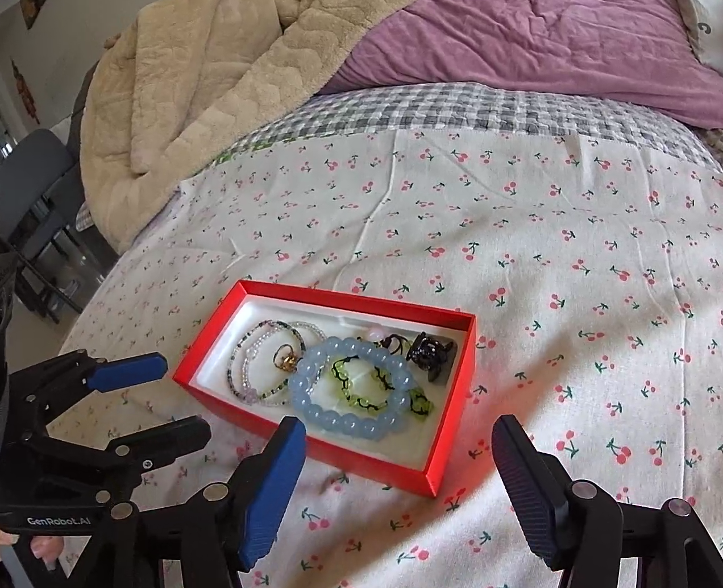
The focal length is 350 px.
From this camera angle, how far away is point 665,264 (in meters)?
0.22

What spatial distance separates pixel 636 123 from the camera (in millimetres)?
324

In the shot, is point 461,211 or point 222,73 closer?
point 461,211

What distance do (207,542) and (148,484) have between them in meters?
0.24

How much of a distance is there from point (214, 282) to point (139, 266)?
0.693ft

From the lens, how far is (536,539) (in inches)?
2.37

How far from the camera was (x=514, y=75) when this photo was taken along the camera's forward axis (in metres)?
0.46

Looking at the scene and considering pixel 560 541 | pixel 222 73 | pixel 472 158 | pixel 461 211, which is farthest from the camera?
pixel 222 73

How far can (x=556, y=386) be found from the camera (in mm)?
176

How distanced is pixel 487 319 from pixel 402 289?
0.07 m

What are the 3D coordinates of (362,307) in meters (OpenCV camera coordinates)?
(0.001, 0.009, 0.218)

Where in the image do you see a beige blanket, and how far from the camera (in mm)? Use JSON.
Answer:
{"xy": [216, 62], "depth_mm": 670}

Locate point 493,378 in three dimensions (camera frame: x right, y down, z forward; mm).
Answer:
(85, 54, 210)

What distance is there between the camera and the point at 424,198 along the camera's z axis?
355mm

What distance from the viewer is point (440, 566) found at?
0.14 meters

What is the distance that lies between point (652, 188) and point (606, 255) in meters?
0.12

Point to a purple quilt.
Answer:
(540,17)

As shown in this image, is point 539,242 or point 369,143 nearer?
point 539,242

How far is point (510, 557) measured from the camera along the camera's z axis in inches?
5.20
